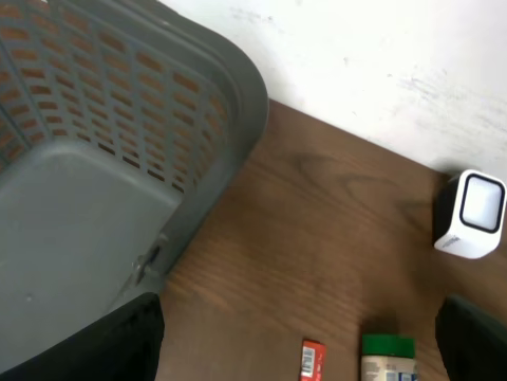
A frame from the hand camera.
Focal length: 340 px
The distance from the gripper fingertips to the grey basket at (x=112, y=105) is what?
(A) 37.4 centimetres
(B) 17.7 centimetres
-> (A)
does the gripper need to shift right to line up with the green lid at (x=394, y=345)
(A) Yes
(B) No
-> (A)
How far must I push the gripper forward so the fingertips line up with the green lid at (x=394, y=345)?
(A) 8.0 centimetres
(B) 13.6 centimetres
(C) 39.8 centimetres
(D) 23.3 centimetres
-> (D)
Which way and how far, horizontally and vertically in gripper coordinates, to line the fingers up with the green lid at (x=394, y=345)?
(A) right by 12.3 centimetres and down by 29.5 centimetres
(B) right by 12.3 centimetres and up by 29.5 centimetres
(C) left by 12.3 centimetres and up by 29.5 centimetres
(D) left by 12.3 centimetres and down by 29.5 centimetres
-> (A)
